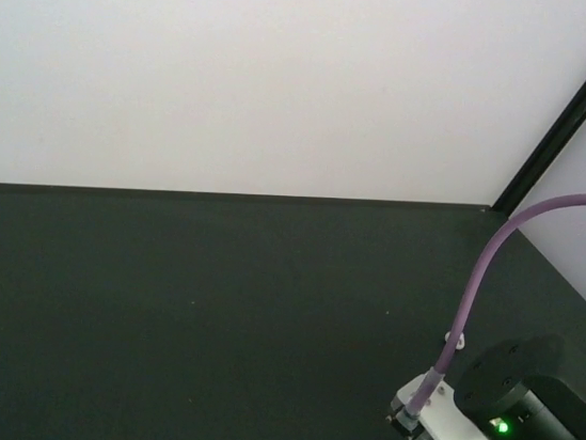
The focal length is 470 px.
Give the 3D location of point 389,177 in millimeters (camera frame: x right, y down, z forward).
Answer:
(164, -72, 804)

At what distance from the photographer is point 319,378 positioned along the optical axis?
48.7 cm

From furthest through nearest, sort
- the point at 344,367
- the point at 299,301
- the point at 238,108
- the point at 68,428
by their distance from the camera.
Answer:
1. the point at 238,108
2. the point at 299,301
3. the point at 344,367
4. the point at 68,428

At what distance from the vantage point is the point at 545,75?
75.9 cm

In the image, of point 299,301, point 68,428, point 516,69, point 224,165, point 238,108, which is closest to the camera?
point 68,428

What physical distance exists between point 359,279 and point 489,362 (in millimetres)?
349

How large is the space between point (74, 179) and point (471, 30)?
22.93 inches

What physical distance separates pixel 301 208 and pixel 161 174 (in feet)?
0.69

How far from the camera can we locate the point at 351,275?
0.63m

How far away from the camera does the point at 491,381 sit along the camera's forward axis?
263mm

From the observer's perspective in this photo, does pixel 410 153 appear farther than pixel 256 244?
Yes

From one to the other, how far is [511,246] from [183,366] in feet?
2.06

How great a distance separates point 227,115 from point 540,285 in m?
0.56

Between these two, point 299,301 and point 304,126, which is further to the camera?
point 304,126

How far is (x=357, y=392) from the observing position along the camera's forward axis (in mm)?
488

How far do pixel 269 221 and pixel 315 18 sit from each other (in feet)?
0.89

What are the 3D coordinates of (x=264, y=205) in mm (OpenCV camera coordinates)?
(-43, -21, 685)

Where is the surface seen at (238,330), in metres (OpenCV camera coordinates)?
(-0.059, 0.119, 0.500)

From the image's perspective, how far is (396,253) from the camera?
0.70 meters

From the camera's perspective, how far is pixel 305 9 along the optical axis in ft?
1.81

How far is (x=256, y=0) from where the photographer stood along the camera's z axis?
527mm

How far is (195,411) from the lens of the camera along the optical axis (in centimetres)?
41.7

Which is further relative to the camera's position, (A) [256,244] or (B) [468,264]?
(B) [468,264]
